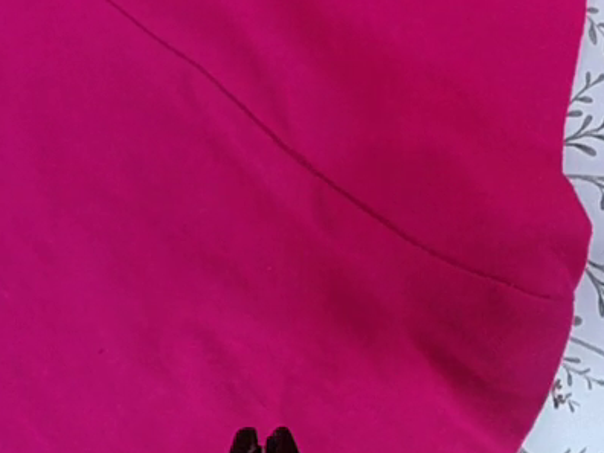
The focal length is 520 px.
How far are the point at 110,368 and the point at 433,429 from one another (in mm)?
93

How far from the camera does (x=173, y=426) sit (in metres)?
0.138

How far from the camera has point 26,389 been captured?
0.142 m

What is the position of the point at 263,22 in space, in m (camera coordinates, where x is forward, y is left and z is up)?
(0.124, 0.009, 0.051)

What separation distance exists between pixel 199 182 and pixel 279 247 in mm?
27

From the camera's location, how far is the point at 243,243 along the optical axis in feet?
0.433

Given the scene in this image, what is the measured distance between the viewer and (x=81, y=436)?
0.142 meters

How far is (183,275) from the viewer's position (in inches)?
5.28

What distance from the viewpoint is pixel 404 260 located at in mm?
131

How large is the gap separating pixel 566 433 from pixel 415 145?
0.101 metres

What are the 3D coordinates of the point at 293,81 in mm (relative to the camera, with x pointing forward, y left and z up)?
(126, 2, 36)

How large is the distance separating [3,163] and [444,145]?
0.123 m

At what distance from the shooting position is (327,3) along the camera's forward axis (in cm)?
12.3

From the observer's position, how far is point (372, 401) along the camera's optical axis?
0.135 meters
